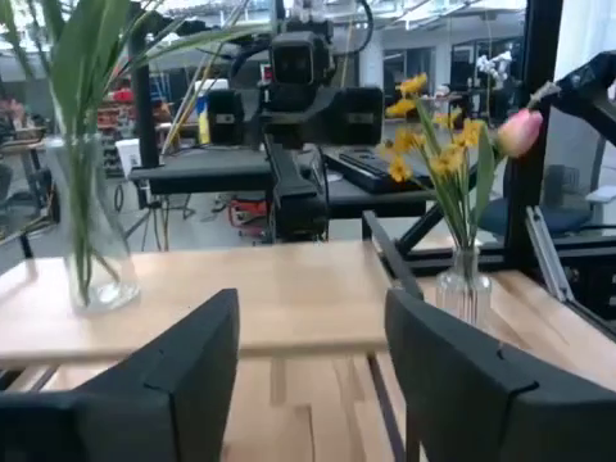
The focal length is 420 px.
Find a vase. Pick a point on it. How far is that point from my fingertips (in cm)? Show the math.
Where the fingertips would meet: pixel (314, 307), depth ≈ 11.0 cm
Vase: pixel (105, 289), depth ≈ 35.8 cm
Forward = object depth − fingertip depth = 35.8 − 11.0 = 24.8 cm
Right of the fingertips ≈ -15.7 cm
Down from the fingertips ≈ 2.8 cm
Straight-line distance = √(forward² + right² + down²) = √(24.8² + (-15.7)² + 2.8²) = 29.5 cm
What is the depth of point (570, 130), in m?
2.48
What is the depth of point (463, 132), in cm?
43.8
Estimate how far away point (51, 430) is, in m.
0.04
